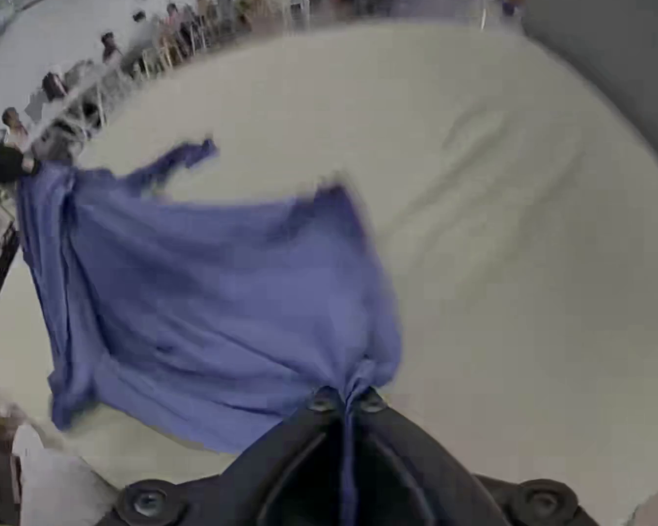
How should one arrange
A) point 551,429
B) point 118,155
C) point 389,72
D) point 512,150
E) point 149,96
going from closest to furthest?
point 551,429 < point 512,150 < point 389,72 < point 118,155 < point 149,96

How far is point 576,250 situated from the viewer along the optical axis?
0.26 m

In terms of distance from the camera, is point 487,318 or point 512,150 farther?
point 512,150

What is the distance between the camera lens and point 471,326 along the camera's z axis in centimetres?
25.2

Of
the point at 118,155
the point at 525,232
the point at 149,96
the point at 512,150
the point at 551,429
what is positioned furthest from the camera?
the point at 149,96

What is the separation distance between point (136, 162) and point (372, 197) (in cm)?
67.3

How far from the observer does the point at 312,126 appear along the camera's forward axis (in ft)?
1.59

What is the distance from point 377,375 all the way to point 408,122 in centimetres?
41.1

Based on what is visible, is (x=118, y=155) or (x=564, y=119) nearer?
(x=564, y=119)

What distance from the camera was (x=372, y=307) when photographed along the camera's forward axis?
0.28 meters

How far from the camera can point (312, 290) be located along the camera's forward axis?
285 mm

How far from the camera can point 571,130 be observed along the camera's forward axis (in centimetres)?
36.5

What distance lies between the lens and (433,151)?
0.39 m

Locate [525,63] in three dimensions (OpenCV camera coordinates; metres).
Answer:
(0.566, -0.597, 0.541)

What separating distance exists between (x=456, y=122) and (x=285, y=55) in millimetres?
740

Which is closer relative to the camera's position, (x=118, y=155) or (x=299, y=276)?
(x=299, y=276)

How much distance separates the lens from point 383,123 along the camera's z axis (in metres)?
0.45

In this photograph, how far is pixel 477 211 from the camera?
31.7 centimetres

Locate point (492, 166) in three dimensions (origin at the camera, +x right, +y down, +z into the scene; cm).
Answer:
(24.0, -14.5, 35.0)

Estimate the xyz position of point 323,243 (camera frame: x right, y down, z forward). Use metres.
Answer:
(-0.006, -0.022, 0.318)

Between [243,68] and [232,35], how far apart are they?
4220 mm

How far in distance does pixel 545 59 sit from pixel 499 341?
970 millimetres

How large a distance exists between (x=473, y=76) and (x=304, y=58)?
0.53m
